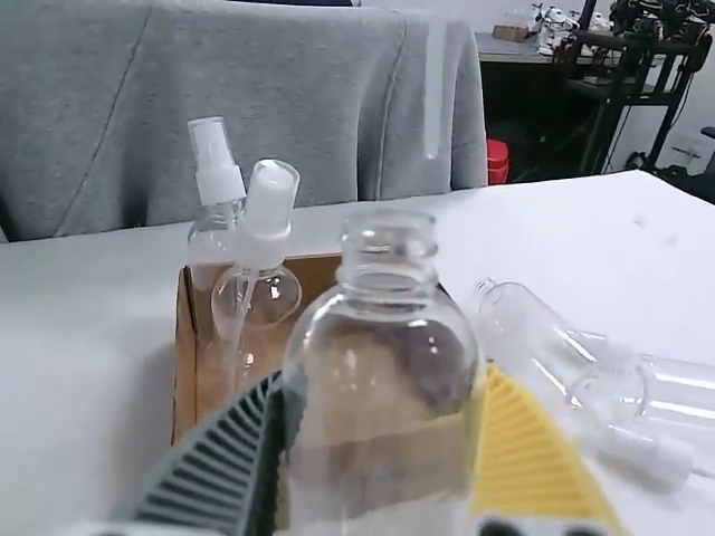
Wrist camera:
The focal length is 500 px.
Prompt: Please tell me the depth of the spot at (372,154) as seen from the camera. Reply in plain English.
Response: Estimated at 0.529 m.

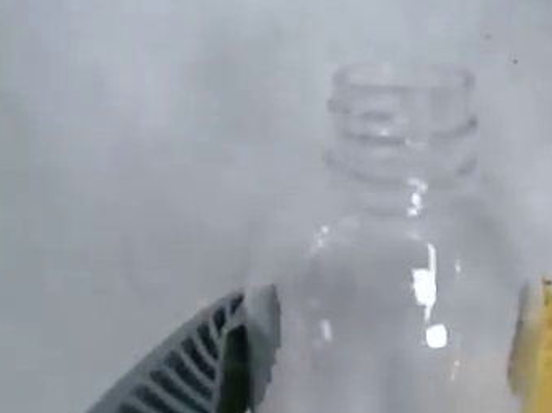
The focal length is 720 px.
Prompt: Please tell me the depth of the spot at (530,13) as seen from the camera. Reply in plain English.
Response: Estimated at 0.148 m.

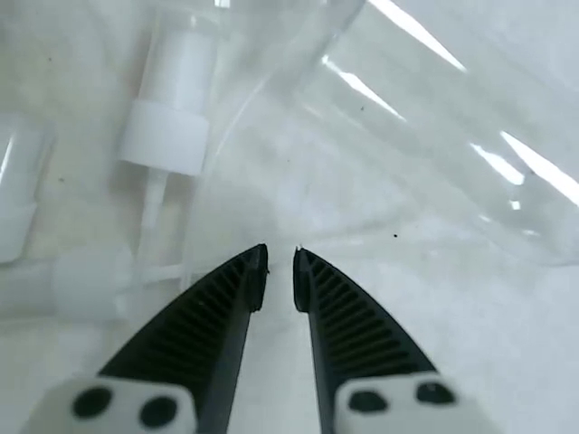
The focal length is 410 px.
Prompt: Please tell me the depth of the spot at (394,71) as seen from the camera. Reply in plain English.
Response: Estimated at 0.144 m.

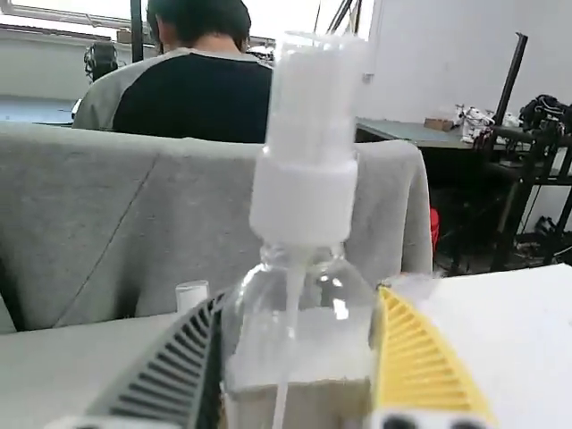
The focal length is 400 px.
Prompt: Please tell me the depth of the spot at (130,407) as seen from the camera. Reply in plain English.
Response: Estimated at 0.079 m.

